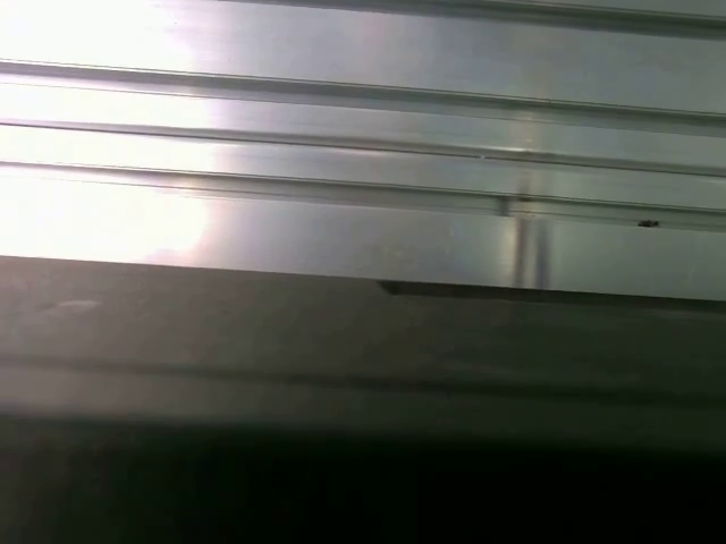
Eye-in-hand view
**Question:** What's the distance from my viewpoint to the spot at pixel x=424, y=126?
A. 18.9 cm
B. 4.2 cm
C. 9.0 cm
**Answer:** A. 18.9 cm

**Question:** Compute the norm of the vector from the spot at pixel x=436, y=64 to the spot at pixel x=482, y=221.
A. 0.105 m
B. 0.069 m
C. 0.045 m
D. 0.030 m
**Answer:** B. 0.069 m

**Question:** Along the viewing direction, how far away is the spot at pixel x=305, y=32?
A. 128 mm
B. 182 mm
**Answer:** B. 182 mm

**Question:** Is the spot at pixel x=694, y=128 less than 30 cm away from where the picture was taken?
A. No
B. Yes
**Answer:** B. Yes

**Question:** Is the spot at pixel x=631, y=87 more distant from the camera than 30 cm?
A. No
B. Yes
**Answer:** A. No

